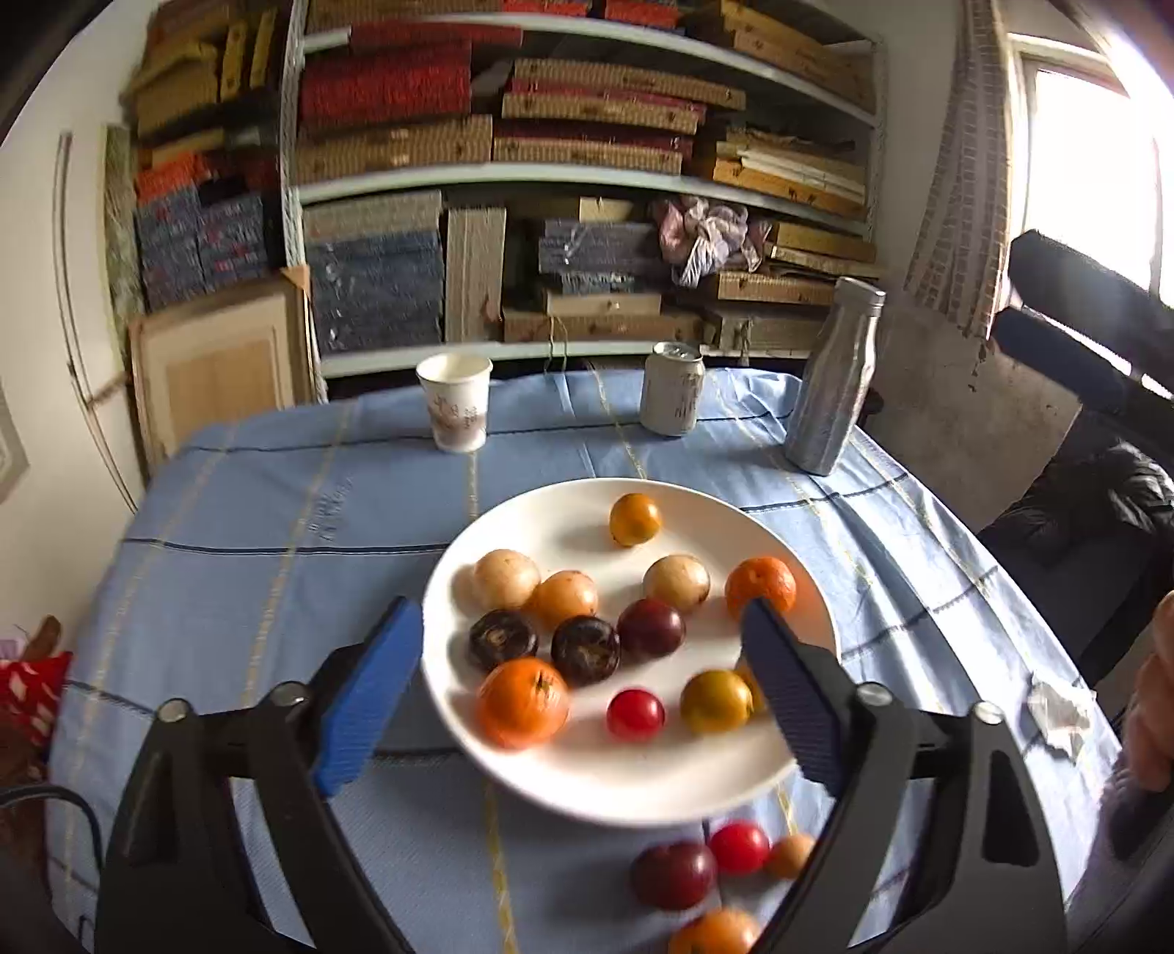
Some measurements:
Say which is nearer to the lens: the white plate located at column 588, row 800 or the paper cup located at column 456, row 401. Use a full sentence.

Of the white plate located at column 588, row 800 and the paper cup located at column 456, row 401, the lower depth value goes to the white plate.

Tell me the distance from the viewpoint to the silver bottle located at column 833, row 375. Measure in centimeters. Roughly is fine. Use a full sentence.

The silver bottle located at column 833, row 375 appears at a camera distance of 40 centimeters.

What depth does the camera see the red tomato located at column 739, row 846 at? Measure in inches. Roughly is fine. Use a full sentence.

The z-distance from the camera to the red tomato located at column 739, row 846 is 6 inches.

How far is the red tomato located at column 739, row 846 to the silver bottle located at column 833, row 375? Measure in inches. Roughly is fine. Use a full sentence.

The estimated distance from the silver bottle located at column 833, row 375 to the red tomato located at column 739, row 846 is 16 inches.

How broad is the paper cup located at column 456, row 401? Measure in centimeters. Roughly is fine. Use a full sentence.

The real-world width of the paper cup located at column 456, row 401 is close to 6 centimeters.

